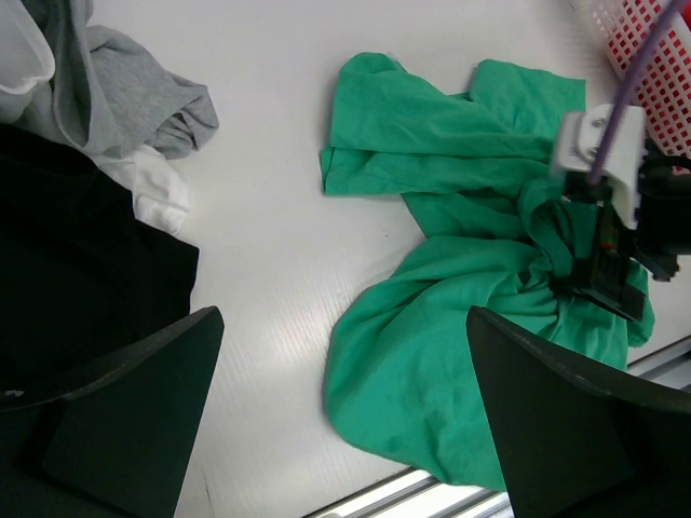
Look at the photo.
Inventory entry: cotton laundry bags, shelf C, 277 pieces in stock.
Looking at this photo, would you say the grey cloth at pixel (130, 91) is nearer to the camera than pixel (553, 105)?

yes

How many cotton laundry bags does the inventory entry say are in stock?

The entry lists 277 cotton laundry bags in stock.

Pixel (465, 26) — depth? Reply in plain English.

I'd estimate 482 millimetres.

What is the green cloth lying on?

The green cloth is lying on a white surface.

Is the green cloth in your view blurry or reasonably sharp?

Reasonably sharp

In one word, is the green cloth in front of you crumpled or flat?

Crumpled

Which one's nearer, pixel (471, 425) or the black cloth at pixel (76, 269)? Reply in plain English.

The black cloth at pixel (76, 269).

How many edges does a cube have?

A cube has twelve edges.

